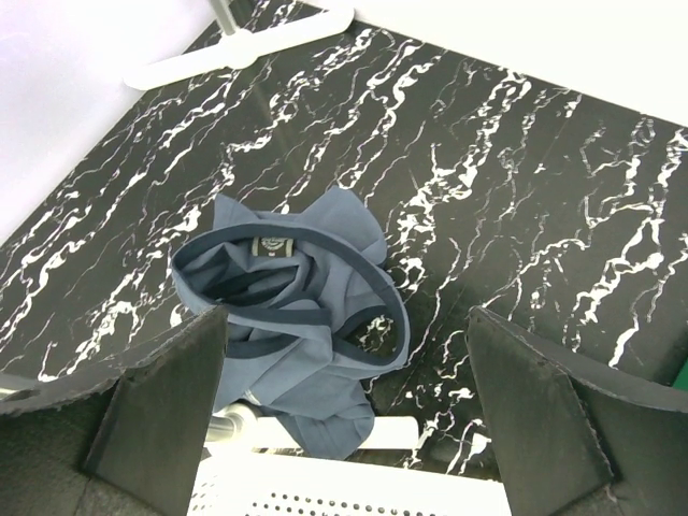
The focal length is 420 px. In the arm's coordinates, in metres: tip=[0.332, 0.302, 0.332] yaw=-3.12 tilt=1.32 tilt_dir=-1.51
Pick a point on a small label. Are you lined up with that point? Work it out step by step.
Small label: pixel (275, 247)
Where the gripper would land if lowered straight down: (401, 413)
Gap right in the image: about -0.111 m
Gap up in the image: about 0.150 m
Image right, in the arm's axes = (cos(yaw), sin(yaw)) = (cos(-3.12), sin(-3.12)) = (-1.000, -0.022)
Image up, in the arm's axes = (-sin(yaw), cos(yaw)) = (0.022, -1.000)
Move = gap right * image right + gap up * image up = -0.111 * (-1.000, -0.022) + 0.150 * (0.022, -1.000) = (0.114, -0.148) m
New position = tip + move = (0.332, 0.302) + (0.114, -0.148) = (0.446, 0.154) m
Length of the move = sqrt(0.114^2 + (-0.148)^2) = 0.187 m
Lined up (within 0.02 m)? 0.187 >= 0.02, so no
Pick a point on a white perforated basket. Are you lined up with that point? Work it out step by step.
White perforated basket: pixel (238, 483)
Where the gripper would land if lowered straight down: (401, 413)
Gap right in the image: about -0.137 m
Gap up in the image: about -0.061 m
Image right, in the arm's axes = (cos(yaw), sin(yaw)) = (cos(-3.12), sin(-3.12)) = (-1.000, -0.022)
Image up, in the arm's axes = (-sin(yaw), cos(yaw)) = (0.022, -1.000)
Move = gap right * image right + gap up * image up = -0.137 * (-1.000, -0.022) + (-0.061) * (0.022, -1.000) = (0.136, 0.064) m
New position = tip + move = (0.332, 0.302) + (0.136, 0.064) = (0.468, 0.366) m
Length of the move = sqrt(0.136^2 + 0.064^2) = 0.150 m
Lined up (within 0.02 m)? 0.150 >= 0.02, so no
